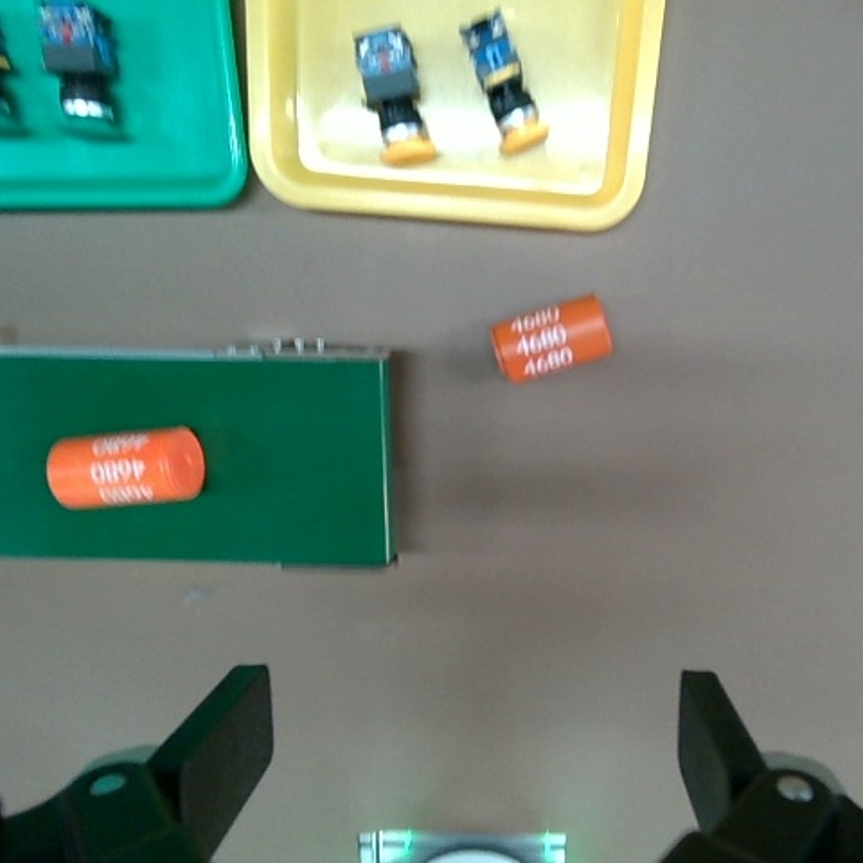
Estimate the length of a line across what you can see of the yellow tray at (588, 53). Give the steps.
Real size ≈ 26.6 cm
Edge pixels: (250, 115), (651, 115)
Apparent size = 651 − 250 = 401 px
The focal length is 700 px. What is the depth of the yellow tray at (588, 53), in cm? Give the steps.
Distance = focal length × real size / apparent size = 700 × 26.6 / 401 = 46.4 cm
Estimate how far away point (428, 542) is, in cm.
57.4
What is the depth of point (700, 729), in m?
0.129
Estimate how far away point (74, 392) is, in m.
0.467
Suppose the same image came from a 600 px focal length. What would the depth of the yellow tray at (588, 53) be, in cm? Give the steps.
Distance = focal length × real size / apparent size = 600 × 26.6 / 401 = 39.8 cm
